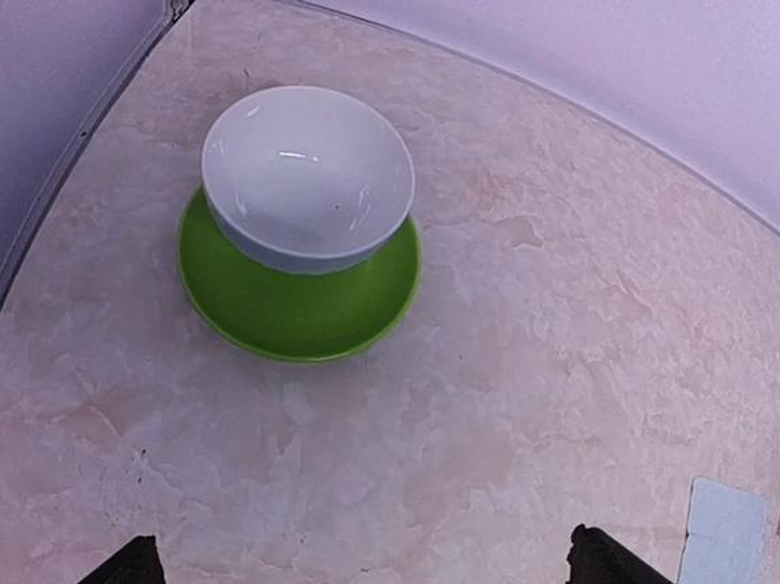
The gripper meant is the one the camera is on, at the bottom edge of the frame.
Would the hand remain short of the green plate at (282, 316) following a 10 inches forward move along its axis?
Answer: No
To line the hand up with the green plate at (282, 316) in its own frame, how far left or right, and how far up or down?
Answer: Left by 1.8 inches / down by 1.2 inches
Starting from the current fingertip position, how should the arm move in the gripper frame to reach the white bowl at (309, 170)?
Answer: Left by 1.3 inches / up by 1.9 inches / forward by 9.5 inches
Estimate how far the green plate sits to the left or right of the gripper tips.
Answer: Left by 1.8 inches
